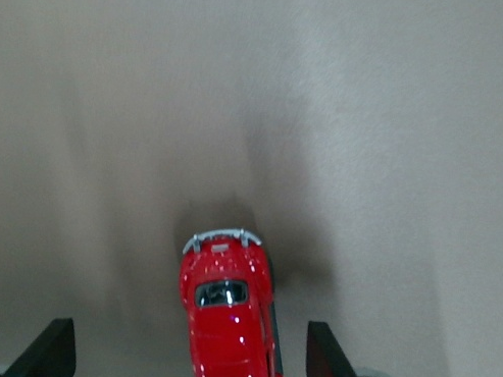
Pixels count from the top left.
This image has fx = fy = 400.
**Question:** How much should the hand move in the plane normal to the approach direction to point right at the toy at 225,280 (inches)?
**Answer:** right: 0.5 inches, up: 0.9 inches

